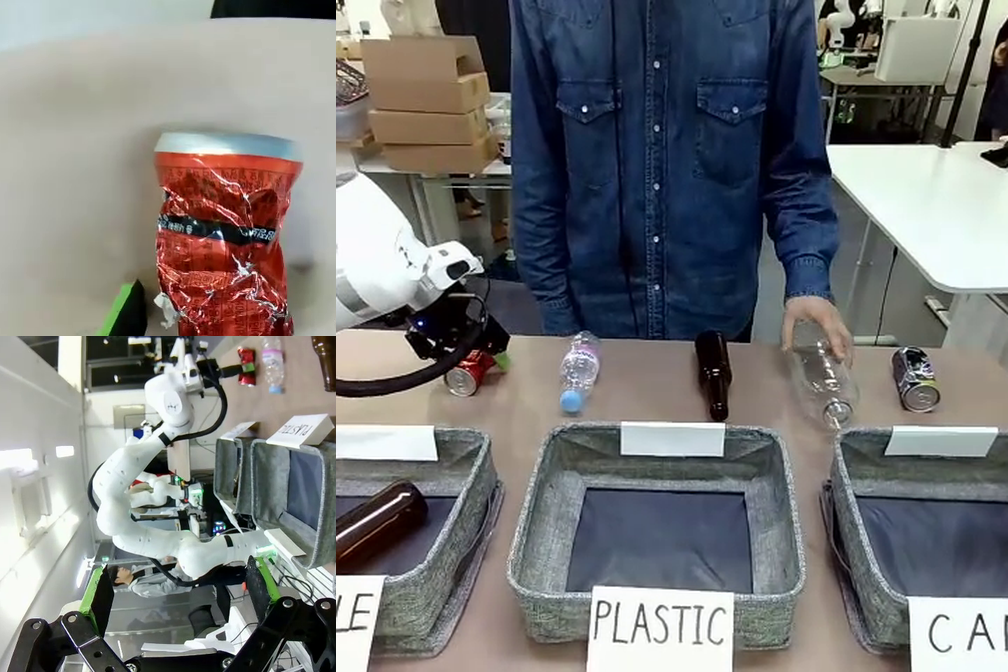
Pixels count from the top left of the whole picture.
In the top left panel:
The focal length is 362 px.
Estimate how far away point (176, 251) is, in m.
0.117
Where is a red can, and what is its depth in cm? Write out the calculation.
Pixel: (229, 288)
Opposite edges: (157, 271), (285, 274)
Size in pixels = √((285 − 157)² + (274 − 271)²) = 128 px
True size ≈ 4.4 cm
Depth = focal length × true size ÷ size in pixels = 362 × 4.4 ÷ 128 = 12.4 cm
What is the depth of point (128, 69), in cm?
13.4
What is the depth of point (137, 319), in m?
0.129
